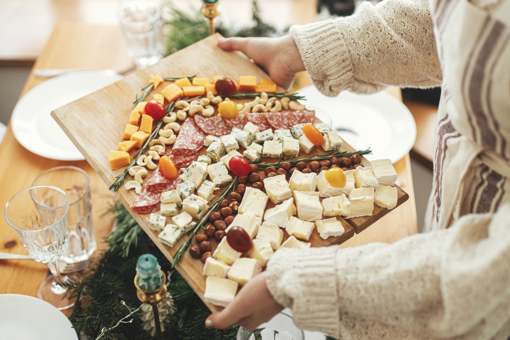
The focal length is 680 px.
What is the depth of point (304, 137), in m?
0.893
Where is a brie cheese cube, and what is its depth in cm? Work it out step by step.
Position in the image: (219, 291)
Opposite edges: (203, 292), (236, 290)
Size in the image = √((236 − 203)² + (292 − 290)²) = 33 px
Actual size ≈ 3.7 cm
Distance from the camera = focal length × actual size / size in the image = 680 × 3.7 / 33 = 76.2 cm
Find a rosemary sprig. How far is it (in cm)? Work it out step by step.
Position in the image: (314, 158)
Opposite edges: (257, 165), (370, 150)
Size in the image = √((370 − 257)² + (165 − 150)²) = 114 px
Actual size ≈ 14.9 cm
Distance from the camera = focal length × actual size / size in the image = 680 × 14.9 / 114 = 88.9 cm
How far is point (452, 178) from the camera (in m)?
0.721
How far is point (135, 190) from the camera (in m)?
0.842
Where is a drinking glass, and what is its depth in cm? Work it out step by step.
Position in the image: (42, 234)
Opposite edges: (32, 186), (59, 309)
Size in the image = √((59 − 32)² + (309 − 186)²) = 126 px
Actual size ≈ 16.0 cm
Distance from the camera = focal length × actual size / size in the image = 680 × 16.0 / 126 = 86.3 cm
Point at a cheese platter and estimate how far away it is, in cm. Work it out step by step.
Position in the image: (225, 166)
Opposite edges: (64, 105), (375, 220)
Size in the image = √((375 − 64)² + (220 − 105)²) = 332 px
Actual size ≈ 42.1 cm
Distance from the camera = focal length × actual size / size in the image = 680 × 42.1 / 332 = 86.2 cm
